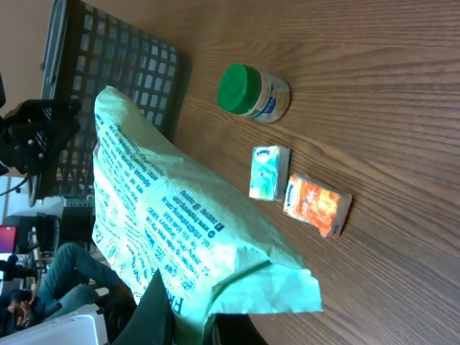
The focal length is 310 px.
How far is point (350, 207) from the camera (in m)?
0.348
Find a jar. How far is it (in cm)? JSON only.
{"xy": [253, 91], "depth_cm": 39.9}
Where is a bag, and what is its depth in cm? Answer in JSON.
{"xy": [180, 226], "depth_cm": 7.8}
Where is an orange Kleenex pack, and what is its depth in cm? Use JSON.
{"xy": [316, 204], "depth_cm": 34.9}
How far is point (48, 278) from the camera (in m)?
2.048
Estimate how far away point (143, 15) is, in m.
1.024
